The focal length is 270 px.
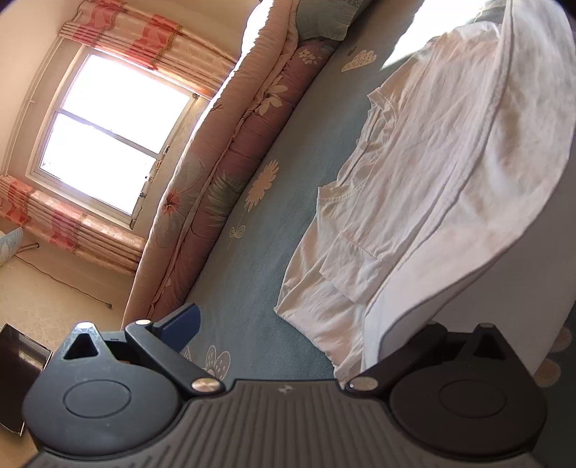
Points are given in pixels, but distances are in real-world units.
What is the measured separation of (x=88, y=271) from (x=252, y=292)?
7.776 feet

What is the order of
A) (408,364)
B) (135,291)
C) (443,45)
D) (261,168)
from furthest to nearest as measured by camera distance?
(135,291) > (261,168) > (443,45) > (408,364)

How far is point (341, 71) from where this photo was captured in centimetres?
53.8

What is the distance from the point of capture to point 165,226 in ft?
2.603

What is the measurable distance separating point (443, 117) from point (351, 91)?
27.7cm

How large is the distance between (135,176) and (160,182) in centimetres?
27.4

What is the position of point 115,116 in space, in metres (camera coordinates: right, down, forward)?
(-1.543, -1.157, 1.877)

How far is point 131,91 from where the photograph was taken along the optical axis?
6.031 feet

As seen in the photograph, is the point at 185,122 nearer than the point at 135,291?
No

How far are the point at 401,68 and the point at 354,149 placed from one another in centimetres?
16.2

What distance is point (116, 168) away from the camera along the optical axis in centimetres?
207.3

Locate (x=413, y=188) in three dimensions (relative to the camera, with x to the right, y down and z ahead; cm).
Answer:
(12.7, -5.5, 24.1)

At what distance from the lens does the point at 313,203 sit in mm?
408

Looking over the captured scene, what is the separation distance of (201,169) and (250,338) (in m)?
0.549

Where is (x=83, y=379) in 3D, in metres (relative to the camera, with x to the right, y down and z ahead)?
(-0.055, 0.037, 0.050)

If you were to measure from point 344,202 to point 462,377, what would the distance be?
29.6 cm

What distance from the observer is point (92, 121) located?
5.941ft

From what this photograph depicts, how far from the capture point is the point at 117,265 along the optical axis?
6.984ft

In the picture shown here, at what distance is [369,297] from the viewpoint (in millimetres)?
239

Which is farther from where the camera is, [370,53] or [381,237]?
[370,53]

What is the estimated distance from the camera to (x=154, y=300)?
89.4 cm

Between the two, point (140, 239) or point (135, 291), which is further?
point (140, 239)

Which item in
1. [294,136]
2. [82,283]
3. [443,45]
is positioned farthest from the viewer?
[82,283]
